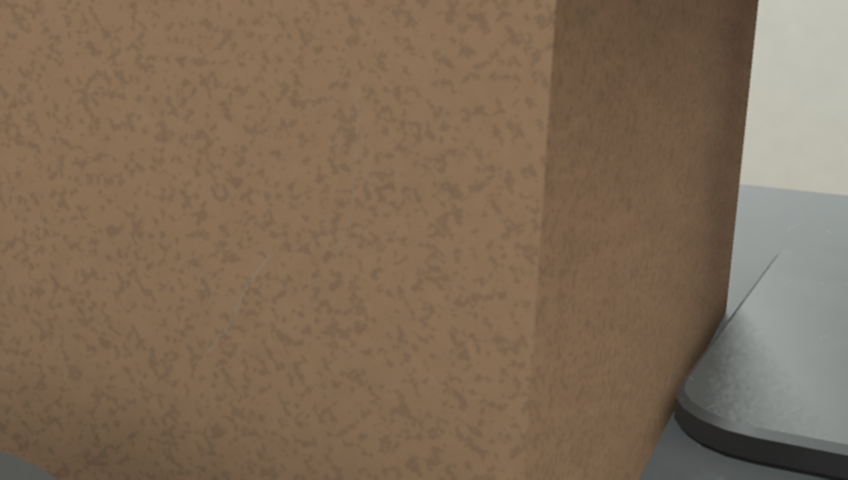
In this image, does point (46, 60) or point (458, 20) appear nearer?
point (458, 20)

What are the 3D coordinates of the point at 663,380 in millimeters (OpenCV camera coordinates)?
(62, 36, 319)

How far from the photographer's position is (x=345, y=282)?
19.8 centimetres

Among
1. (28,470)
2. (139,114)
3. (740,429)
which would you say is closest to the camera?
(28,470)

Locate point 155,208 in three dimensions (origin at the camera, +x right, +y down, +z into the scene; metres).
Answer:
(-0.045, -0.005, 0.208)

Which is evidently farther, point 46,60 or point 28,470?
point 46,60

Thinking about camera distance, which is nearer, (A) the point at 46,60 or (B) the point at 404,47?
(B) the point at 404,47

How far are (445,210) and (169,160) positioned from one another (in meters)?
0.05

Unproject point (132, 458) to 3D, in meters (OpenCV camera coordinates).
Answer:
(-0.052, 0.039, 0.221)

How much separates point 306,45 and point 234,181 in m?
0.03

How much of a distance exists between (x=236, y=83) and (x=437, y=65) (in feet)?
0.11

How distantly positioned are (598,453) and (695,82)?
0.11 metres

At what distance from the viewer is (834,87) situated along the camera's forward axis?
3.46 metres

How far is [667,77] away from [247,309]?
0.373ft

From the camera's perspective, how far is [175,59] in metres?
0.20

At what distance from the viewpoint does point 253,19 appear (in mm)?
194

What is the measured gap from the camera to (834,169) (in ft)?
11.53

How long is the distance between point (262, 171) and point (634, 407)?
0.12m

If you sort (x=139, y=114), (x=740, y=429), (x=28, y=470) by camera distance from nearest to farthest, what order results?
(x=28, y=470) < (x=139, y=114) < (x=740, y=429)

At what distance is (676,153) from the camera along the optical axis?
29.3 centimetres

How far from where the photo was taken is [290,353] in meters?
0.20

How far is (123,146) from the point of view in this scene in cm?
20.7

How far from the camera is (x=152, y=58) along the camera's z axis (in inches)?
7.95
